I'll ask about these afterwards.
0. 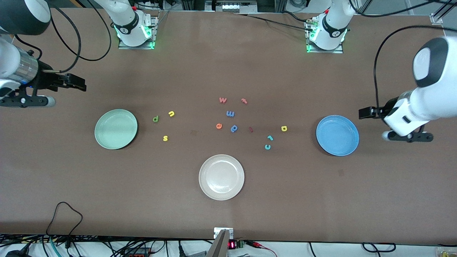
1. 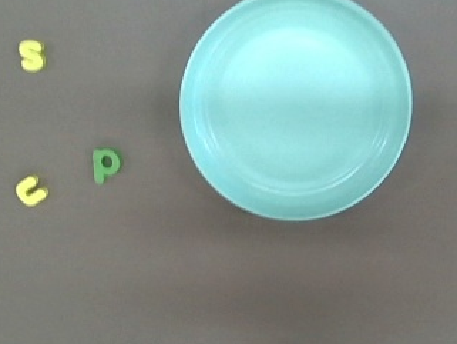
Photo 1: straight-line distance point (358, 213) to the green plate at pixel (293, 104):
122 mm
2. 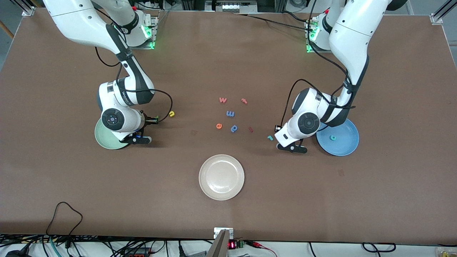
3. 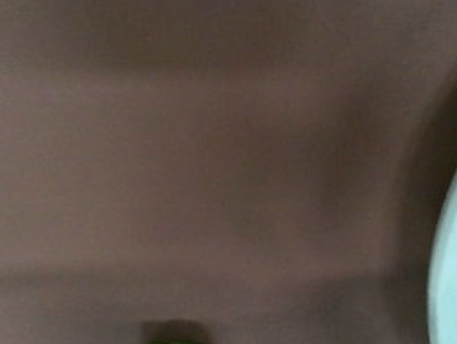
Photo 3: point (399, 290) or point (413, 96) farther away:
point (399, 290)
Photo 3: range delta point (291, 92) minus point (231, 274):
-24 mm
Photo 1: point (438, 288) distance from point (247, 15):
322 mm
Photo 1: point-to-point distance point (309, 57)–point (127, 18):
160 mm
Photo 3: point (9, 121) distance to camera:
155 mm
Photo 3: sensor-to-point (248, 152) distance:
157 mm
